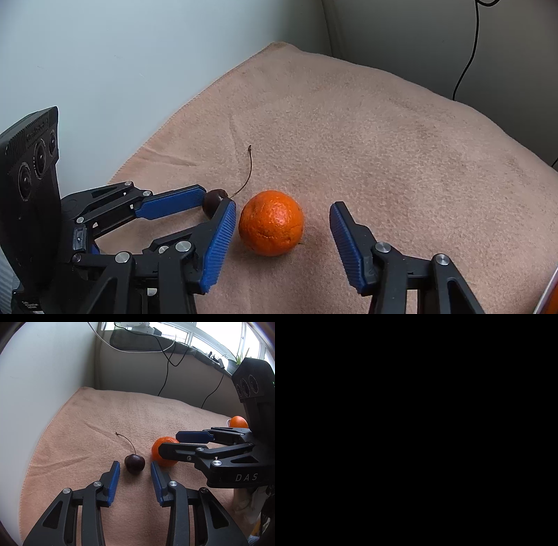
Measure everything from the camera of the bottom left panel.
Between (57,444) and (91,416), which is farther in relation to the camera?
(91,416)

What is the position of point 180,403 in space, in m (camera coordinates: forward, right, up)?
(0.269, 0.128, 0.091)

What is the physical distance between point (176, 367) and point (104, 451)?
0.385 m

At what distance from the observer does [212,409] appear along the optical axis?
1.465 feet

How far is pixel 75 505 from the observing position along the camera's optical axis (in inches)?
2.36

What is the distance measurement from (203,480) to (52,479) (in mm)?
211

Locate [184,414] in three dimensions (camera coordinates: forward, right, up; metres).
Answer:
(0.235, 0.120, 0.054)

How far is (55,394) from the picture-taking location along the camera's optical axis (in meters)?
0.141

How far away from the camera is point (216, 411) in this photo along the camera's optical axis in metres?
0.455

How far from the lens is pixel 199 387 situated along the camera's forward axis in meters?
0.364

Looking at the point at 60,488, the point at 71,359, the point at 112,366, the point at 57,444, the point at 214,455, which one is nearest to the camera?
the point at 214,455

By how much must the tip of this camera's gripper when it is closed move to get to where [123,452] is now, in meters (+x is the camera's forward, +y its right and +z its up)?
(0.012, -0.016, 0.013)

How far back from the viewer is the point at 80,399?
20.5 cm

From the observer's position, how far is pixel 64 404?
0.181 m

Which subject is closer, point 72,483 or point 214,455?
point 214,455

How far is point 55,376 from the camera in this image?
0.122 meters

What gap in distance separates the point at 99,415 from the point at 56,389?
10.2cm

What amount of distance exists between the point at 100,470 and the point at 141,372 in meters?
0.355

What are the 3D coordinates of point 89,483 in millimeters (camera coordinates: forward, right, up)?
(105, -53, -54)

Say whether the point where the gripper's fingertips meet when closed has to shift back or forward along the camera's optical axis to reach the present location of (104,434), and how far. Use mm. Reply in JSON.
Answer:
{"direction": "forward", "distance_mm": 27}

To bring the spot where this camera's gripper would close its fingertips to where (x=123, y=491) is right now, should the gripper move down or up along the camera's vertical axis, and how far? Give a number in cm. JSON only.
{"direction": "down", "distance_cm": 2.7}

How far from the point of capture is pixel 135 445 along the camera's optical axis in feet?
0.504

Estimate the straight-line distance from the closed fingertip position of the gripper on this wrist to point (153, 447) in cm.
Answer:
3.2

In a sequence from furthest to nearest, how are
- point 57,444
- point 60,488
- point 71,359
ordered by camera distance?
point 71,359
point 57,444
point 60,488

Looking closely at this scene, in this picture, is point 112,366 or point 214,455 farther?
point 112,366

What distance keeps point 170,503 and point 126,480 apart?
66 millimetres

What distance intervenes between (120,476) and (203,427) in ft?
0.717
